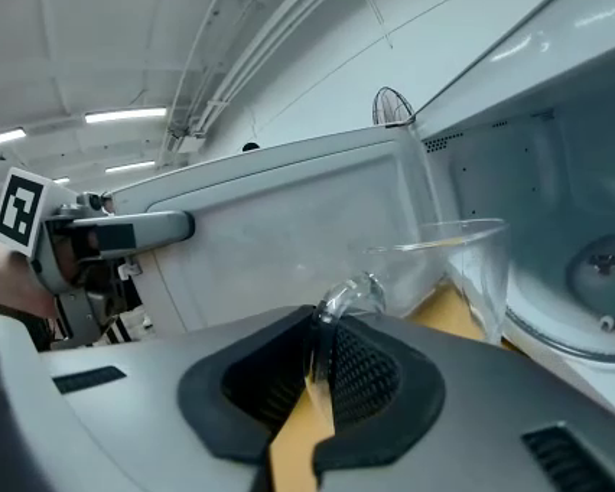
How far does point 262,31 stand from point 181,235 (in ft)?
8.629

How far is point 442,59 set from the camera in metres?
1.084

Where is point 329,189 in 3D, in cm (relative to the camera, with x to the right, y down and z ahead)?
(2.3, -5.9, 22.3)

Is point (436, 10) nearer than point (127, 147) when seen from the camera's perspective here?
Yes

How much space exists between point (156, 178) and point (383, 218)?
0.799 feet

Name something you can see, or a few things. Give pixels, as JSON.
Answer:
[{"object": "cup", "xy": [455, 256]}]

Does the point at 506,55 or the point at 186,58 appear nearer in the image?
the point at 506,55

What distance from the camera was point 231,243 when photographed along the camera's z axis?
0.650ft

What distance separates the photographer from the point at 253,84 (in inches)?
110.63

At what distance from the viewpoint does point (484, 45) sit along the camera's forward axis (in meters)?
0.821

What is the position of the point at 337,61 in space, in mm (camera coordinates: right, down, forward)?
(295, -1889, 1724)

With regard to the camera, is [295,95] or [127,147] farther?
[127,147]

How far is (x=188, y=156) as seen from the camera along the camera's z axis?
4.674 meters

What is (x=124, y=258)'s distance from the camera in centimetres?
15.8

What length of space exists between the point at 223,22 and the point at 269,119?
151.0 centimetres

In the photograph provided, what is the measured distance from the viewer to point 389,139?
0.235 m

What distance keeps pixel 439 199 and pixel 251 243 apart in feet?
0.796

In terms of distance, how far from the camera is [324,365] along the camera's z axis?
4.31 inches
